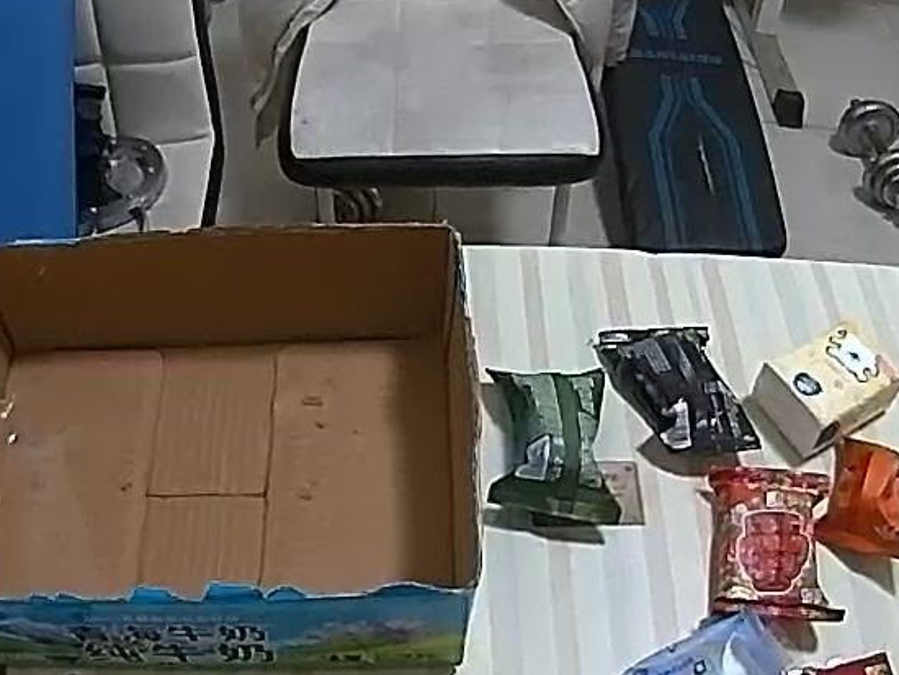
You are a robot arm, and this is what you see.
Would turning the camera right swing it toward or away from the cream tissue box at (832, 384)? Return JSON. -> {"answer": "toward"}
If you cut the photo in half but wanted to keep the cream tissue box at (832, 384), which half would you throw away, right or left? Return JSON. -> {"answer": "left"}
